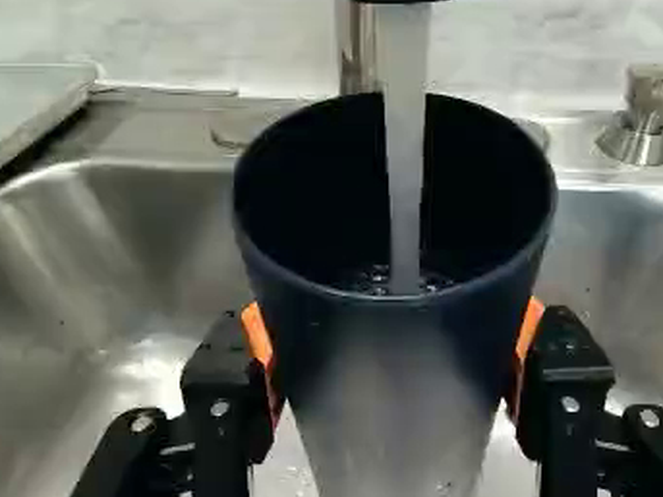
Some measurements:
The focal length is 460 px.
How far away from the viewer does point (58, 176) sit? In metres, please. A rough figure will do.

It's roughly 0.36 m from the lens.

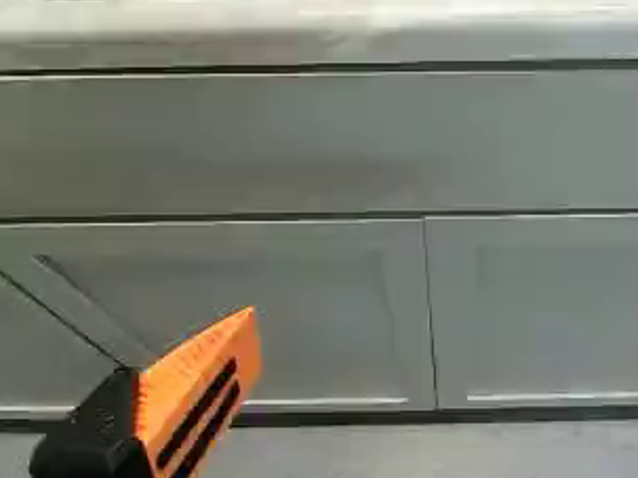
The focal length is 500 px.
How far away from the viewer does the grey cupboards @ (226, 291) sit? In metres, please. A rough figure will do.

It's roughly 0.62 m from the lens.

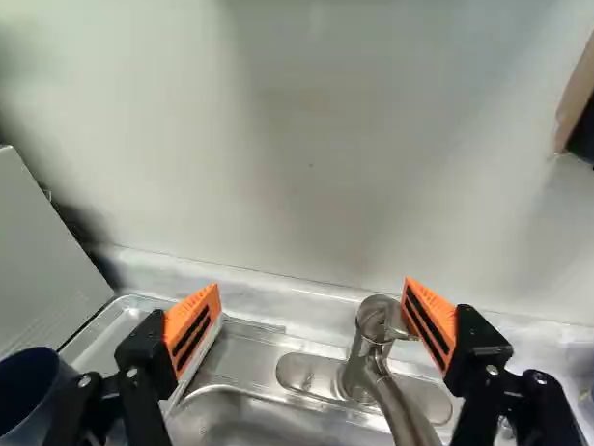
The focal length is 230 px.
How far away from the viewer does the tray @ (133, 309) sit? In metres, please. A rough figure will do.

It's roughly 0.47 m from the lens.

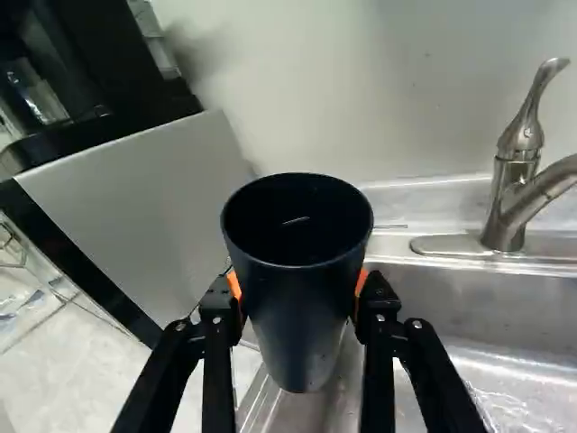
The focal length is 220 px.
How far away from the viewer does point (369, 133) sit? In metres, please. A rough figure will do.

It's roughly 0.43 m from the lens.

